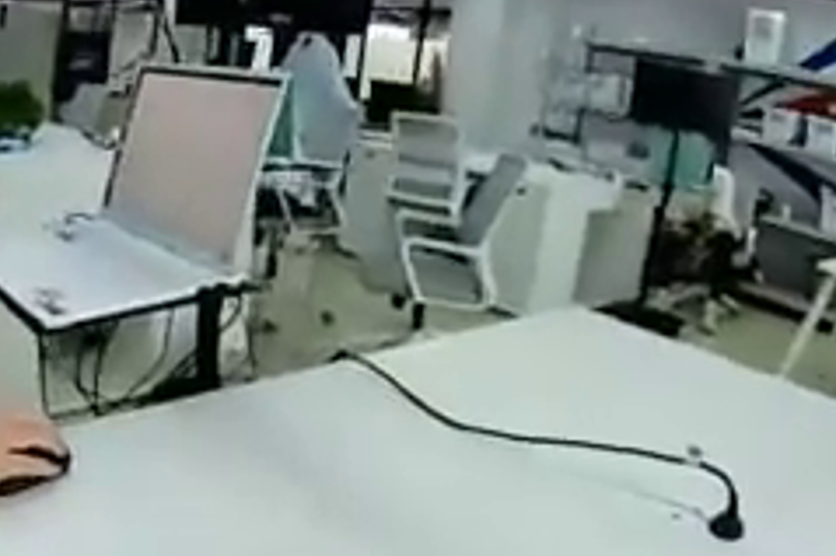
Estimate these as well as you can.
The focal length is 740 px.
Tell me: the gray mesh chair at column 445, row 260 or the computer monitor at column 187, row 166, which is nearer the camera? the computer monitor
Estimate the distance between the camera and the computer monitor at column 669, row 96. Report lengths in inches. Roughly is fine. 165 inches
